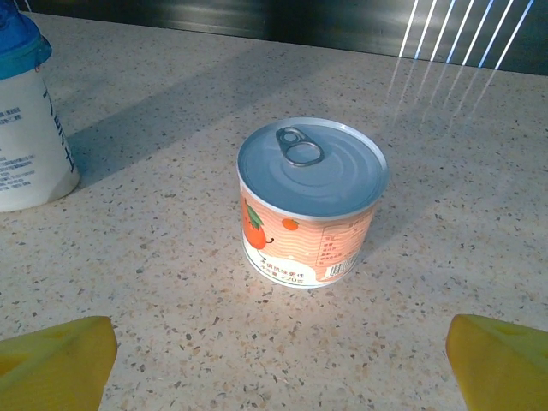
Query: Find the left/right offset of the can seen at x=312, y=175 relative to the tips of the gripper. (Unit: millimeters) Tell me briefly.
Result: It's 16 millimeters to the right.
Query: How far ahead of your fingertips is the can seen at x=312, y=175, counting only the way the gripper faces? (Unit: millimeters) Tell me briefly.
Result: That'd be 84 millimeters.
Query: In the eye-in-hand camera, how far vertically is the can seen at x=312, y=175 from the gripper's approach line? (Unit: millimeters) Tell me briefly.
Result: Offset is 15 millimeters up.
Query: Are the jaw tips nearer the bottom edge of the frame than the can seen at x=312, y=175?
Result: Yes.
